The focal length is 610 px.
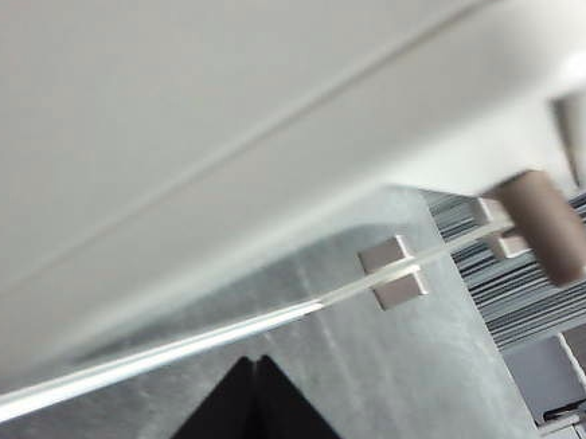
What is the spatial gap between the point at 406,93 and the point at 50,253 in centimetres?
5.9

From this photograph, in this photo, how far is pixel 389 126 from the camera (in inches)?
3.04

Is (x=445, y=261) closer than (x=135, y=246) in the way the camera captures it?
No

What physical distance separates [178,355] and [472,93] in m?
0.266

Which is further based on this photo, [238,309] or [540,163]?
[238,309]

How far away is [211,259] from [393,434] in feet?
1.475

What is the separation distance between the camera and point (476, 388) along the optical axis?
30.14 inches

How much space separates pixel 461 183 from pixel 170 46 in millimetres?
63

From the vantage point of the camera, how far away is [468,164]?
0.101 metres

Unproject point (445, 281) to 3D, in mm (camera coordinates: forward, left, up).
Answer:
(894, -219, -89)

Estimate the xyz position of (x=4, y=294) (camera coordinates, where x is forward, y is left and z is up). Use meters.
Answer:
(0.098, 0.047, -0.012)

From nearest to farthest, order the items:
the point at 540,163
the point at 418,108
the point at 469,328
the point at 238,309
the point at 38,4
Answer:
the point at 418,108
the point at 38,4
the point at 540,163
the point at 238,309
the point at 469,328

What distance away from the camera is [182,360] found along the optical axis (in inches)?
12.35

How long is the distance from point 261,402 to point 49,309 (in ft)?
0.123

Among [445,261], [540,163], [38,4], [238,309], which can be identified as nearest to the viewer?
[38,4]

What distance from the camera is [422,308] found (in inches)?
28.85

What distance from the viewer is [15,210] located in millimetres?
98

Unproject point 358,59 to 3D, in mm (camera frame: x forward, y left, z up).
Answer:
(78, -8, 20)

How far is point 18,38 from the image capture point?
9.8cm

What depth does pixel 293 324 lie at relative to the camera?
43.6 cm

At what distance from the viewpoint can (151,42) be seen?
0.291ft

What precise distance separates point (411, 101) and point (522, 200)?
79 millimetres

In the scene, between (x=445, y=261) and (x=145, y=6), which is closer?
(x=145, y=6)
